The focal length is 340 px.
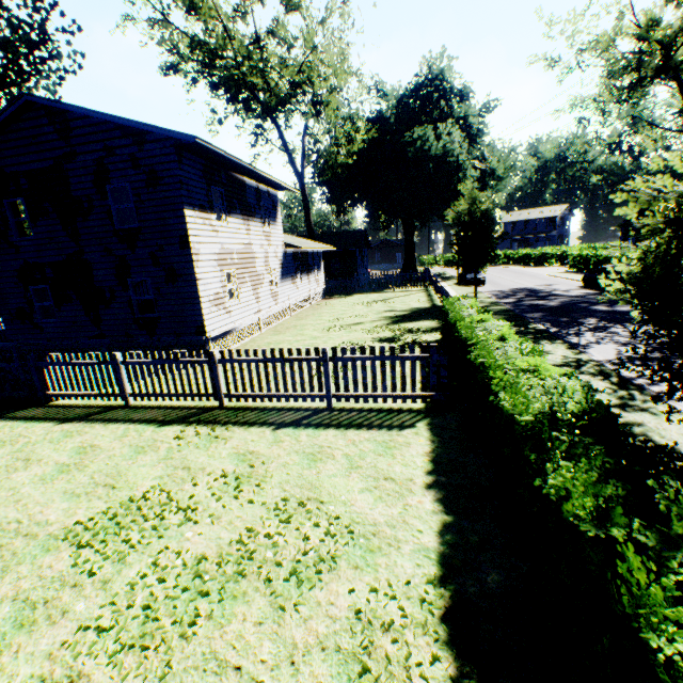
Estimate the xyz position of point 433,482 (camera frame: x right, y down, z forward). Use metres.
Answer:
(1.57, 2.40, 5.80)

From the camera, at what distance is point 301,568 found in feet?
14.2

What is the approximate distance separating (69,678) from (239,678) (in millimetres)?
1732

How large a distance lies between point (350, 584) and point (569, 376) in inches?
179

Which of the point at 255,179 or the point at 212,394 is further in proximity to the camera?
the point at 255,179

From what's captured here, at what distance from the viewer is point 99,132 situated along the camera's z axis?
1249cm

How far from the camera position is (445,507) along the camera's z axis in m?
5.24

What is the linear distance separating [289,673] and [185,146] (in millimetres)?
14480

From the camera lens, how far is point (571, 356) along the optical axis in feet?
36.2

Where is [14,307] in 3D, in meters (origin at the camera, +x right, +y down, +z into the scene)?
(-14.64, -1.51, 15.29)

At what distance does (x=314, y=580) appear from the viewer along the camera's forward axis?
4.23m

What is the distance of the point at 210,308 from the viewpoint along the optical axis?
46.2 ft

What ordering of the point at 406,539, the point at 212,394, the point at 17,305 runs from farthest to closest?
the point at 17,305 > the point at 212,394 > the point at 406,539

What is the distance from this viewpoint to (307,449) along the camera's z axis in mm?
7113

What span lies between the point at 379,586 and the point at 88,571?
12.9 feet

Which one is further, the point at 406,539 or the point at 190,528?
the point at 190,528

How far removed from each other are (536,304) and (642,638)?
71.4ft

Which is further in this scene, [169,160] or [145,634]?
[169,160]

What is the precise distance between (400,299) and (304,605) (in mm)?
25295

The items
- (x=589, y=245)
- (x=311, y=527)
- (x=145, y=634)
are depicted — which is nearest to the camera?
(x=145, y=634)

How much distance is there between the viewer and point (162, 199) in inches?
499

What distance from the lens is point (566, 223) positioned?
7188cm

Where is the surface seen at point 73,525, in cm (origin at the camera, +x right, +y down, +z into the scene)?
(-431, 296, 549)
